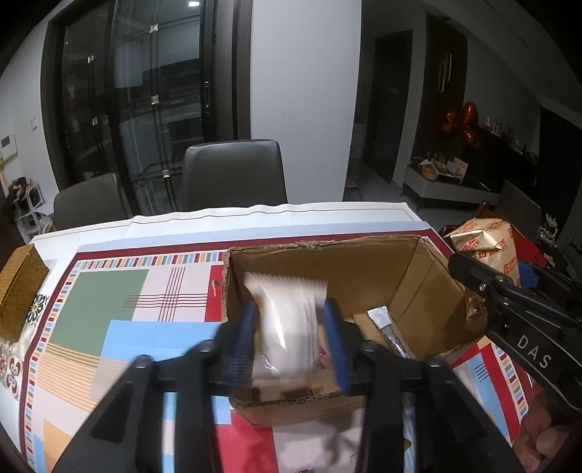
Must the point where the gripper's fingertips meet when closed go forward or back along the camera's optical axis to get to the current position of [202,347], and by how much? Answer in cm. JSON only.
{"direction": "back", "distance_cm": 5.5}

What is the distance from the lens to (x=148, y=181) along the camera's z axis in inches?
50.66

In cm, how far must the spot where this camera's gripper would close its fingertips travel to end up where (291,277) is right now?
11.1

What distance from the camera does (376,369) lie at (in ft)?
0.211

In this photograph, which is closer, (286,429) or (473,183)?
(286,429)

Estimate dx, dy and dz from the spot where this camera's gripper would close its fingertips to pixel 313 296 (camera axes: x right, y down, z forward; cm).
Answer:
(1.3, -0.9, -1.5)

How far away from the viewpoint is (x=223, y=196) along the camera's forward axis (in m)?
0.779

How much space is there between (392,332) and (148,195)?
164.9 centimetres

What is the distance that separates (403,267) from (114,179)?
0.826 metres

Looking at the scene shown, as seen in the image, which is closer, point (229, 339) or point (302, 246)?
point (229, 339)

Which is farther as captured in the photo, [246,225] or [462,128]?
[462,128]

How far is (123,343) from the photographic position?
25.6 cm

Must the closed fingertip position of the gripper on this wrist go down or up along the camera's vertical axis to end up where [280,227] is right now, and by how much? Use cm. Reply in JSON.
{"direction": "up", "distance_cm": 8.1}

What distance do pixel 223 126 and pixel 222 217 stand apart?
35.58 inches

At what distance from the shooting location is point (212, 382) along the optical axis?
64 mm

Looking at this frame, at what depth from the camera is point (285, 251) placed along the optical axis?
0.221 meters

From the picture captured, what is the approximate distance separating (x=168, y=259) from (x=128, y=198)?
1331mm

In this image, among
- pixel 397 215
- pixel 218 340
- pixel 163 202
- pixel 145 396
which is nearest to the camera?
pixel 145 396

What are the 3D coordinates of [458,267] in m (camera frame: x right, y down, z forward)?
(0.114, 0.013, 0.117)

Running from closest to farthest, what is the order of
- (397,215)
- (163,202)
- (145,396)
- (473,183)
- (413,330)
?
1. (145,396)
2. (413,330)
3. (397,215)
4. (163,202)
5. (473,183)

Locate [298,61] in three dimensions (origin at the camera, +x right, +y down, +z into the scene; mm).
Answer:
(50, -963, 865)

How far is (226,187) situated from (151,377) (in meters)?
0.781

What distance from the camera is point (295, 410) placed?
12.3 cm

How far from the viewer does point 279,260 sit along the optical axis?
0.226 metres

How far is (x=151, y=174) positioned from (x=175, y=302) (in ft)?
4.345

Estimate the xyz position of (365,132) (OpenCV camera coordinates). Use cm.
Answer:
(116.4, -175.1, 294.1)

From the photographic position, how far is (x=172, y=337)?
28.0 centimetres
